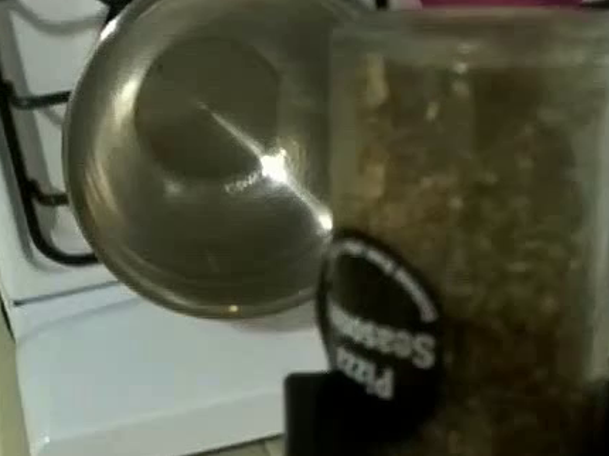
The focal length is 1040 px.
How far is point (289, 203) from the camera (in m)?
0.562
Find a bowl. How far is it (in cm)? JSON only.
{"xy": [198, 99], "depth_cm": 53.8}
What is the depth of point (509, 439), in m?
0.141
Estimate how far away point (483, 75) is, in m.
0.124
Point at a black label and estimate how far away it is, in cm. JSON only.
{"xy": [374, 298], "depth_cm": 14.0}
